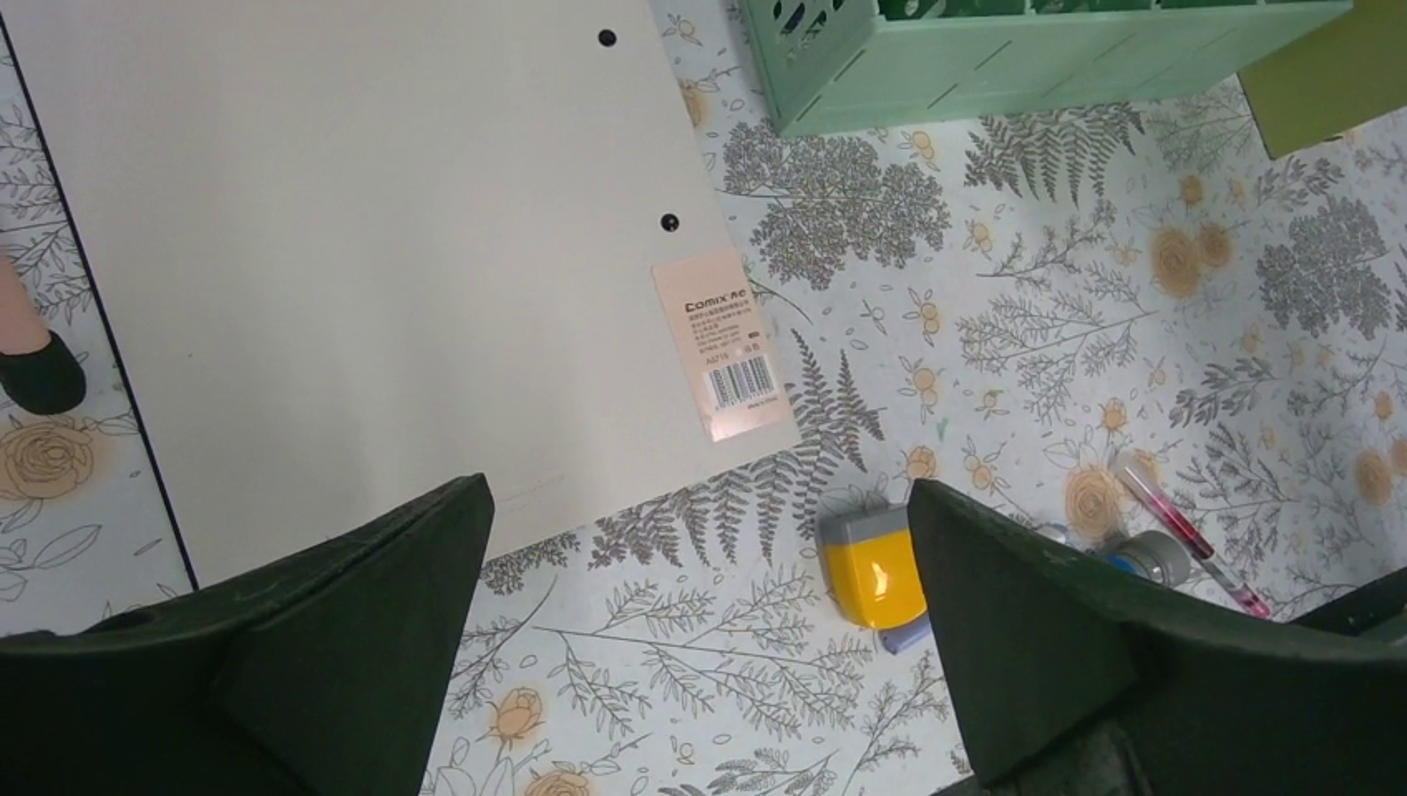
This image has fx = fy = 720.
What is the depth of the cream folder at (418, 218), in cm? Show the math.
Physical size: about 23.3 cm
Edge pixels: (111, 325), (687, 126)
Size in pixels = sqrt((687 - 111)^2 + (325 - 126)^2) = 609 px
Depth = focal length * physical size / size in pixels = 720 * 23.3 / 609 = 27.5 cm
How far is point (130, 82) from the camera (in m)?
0.260
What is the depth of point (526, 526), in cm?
28.1
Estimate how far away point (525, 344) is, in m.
0.288
